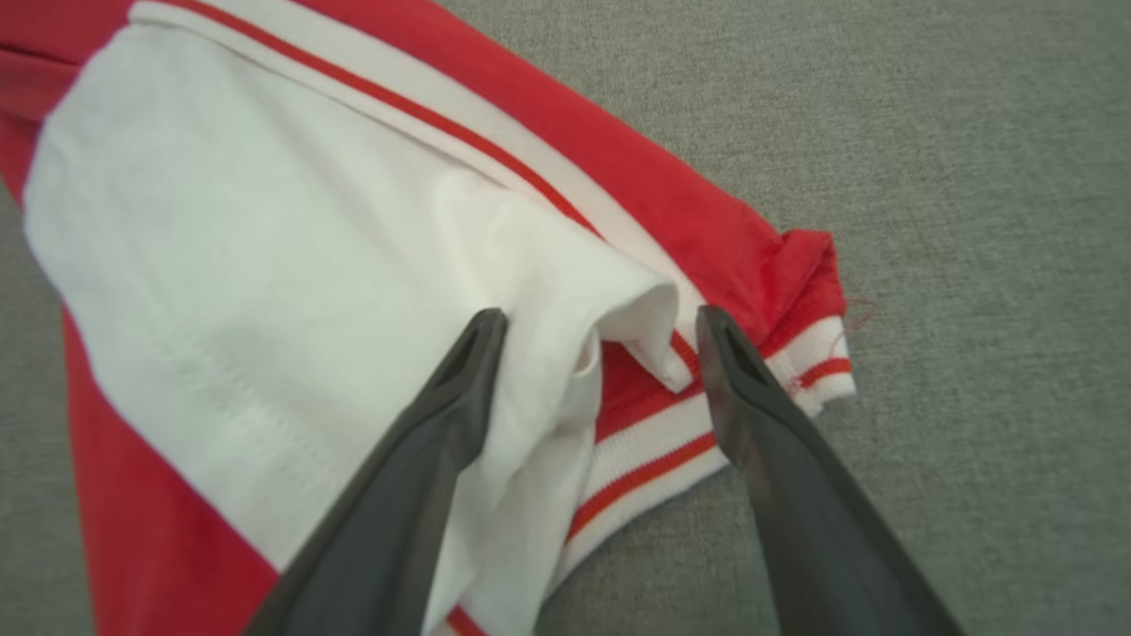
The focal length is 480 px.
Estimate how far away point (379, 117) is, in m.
0.150
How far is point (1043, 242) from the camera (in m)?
0.118
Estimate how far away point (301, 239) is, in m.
0.133
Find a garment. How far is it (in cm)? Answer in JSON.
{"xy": [324, 180], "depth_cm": 14.2}
